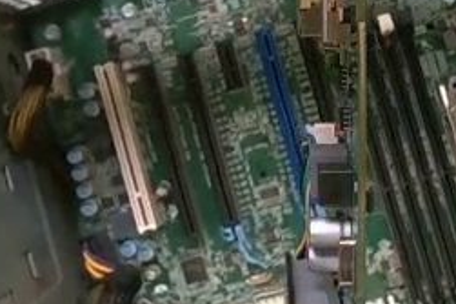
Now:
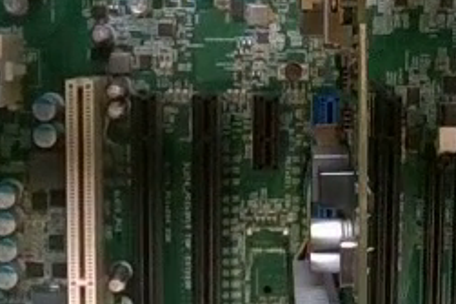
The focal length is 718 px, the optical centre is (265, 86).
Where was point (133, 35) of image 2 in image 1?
[130, 31]
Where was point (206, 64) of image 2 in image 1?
[182, 36]
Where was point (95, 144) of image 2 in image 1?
[124, 104]
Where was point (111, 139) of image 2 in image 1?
[134, 101]
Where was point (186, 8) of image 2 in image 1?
[159, 4]
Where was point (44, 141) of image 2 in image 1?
[91, 111]
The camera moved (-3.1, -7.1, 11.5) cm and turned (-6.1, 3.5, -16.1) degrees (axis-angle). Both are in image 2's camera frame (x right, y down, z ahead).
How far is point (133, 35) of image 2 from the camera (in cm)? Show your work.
In image 1: (130, 31)
Lens distortion: small
Corrected for the turn = (130, 31) rotated by (6.1, -3.5, 16.1) degrees = (114, -90)
Shift in y = -90 - 35 = -125 px
Pixels from centre = -90 - 86 = -176 px
Depth = (focal length * move down - pixels from centre * move ahead) / shift = (718 * (-7.1) - (-176) * 11.5) / (-125) = (-5097.8 - (-2024)) / (-125) = -3073.8 / (-125) = 24.6 cm
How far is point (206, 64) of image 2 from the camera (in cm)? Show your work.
In image 1: (182, 36)
Lens distortion: small
Corrected for the turn = (182, 36) rotated by (6.1, -3.5, 16.1) degrees = (165, -69)
Shift in y = -69 - 64 = -133 px
Pixels from centre = -69 - 86 = -155 px
Depth = (focal length * move down - pixels from centre * move ahead) / shift = (718 * (-7.1) - (-155) * 11.5) / (-133) = (-5097.8 - (-1782.5)) / (-133) = -3315.3 / (-133) = 24.9 cm
